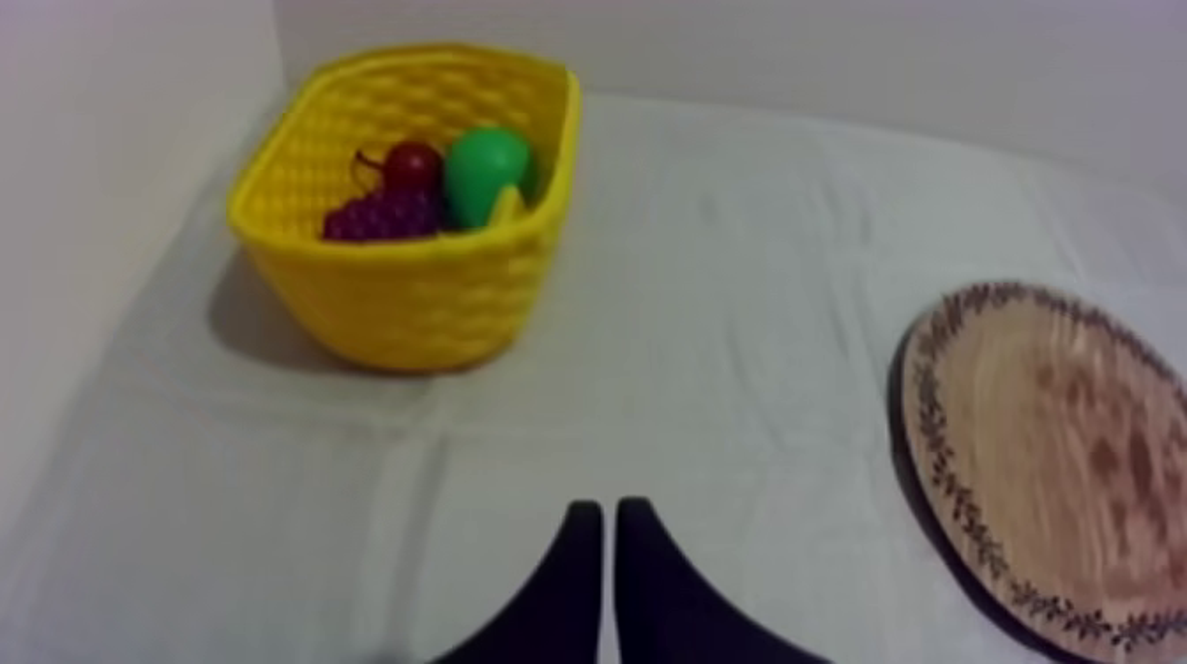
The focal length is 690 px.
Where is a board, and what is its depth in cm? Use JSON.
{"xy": [1060, 461], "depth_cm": 35.0}
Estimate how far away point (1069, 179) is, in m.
0.569
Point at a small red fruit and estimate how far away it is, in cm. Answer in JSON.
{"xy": [412, 166], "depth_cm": 44.3}
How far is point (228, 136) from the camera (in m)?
0.541
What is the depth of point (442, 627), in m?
0.298
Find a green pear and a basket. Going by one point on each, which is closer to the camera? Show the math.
Green pear: at (486, 173), depth ≈ 41.9 cm
Basket: at (415, 292), depth ≈ 32.0 cm
Comparison: 32.0 < 41.9
Answer: basket
